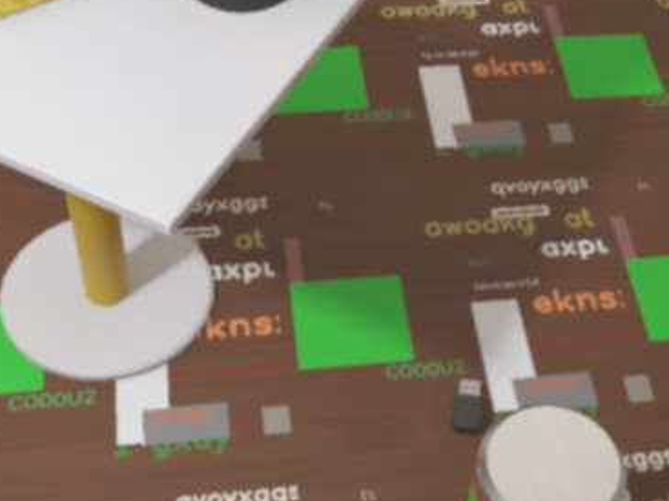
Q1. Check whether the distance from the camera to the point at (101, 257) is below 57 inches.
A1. yes

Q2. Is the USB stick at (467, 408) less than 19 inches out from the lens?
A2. no

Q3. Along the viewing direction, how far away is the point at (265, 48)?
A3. 26.1 inches

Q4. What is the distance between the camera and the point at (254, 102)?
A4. 25.1 inches

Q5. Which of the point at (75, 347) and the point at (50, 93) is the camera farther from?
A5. the point at (75, 347)

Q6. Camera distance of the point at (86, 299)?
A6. 33.0 inches

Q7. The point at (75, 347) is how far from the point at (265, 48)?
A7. 9.9 inches

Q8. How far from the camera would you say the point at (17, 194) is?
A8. 35.6 inches

